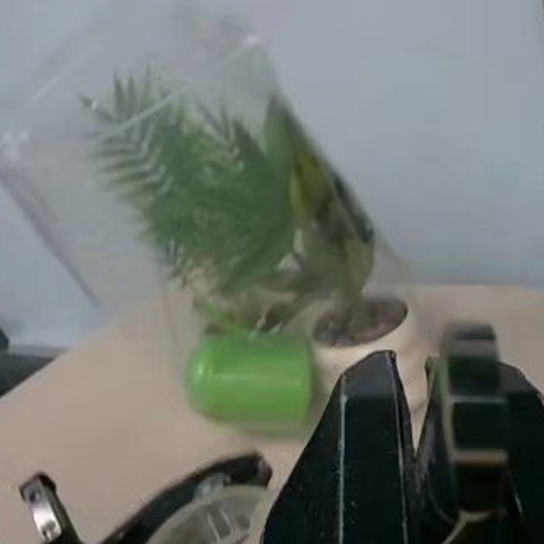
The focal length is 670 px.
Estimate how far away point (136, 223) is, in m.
0.432
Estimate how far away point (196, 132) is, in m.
0.392
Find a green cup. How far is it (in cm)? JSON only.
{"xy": [254, 374], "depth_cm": 47.3}
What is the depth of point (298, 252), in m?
0.429
